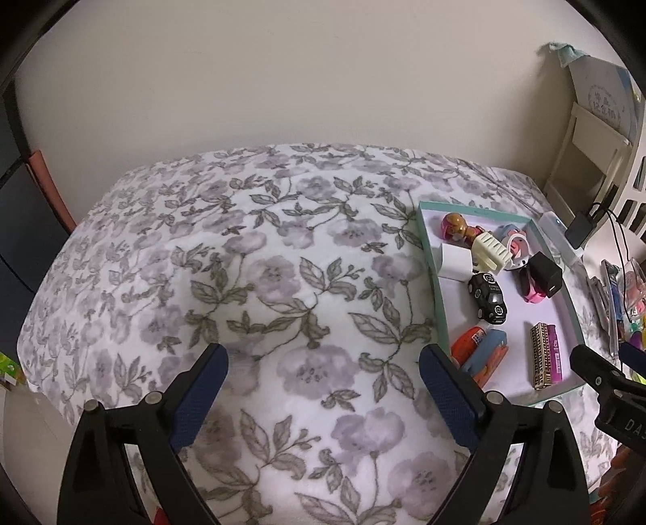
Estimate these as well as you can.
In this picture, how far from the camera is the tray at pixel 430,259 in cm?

27.7

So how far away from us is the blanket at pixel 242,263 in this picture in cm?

32.0

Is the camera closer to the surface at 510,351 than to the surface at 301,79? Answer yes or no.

yes

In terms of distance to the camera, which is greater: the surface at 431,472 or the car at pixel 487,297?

car at pixel 487,297

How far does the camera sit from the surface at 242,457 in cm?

18.0

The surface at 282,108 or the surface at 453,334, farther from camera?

surface at 282,108

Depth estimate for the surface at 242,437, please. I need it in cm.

19.3

